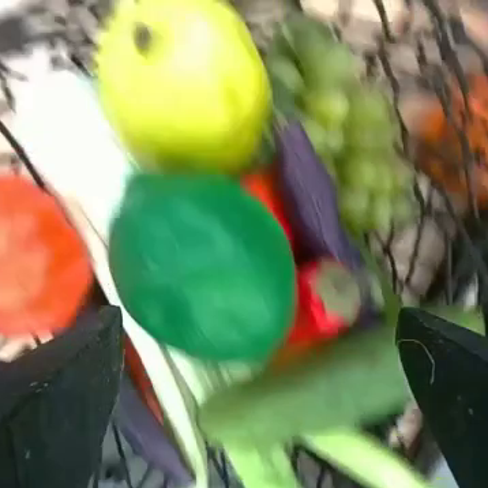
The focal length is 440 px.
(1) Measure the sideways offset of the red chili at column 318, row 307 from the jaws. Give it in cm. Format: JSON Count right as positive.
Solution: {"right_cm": 2.9}
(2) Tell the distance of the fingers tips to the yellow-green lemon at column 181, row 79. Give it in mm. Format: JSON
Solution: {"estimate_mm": 94}
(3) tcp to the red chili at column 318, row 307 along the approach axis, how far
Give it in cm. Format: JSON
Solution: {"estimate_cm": 7.4}
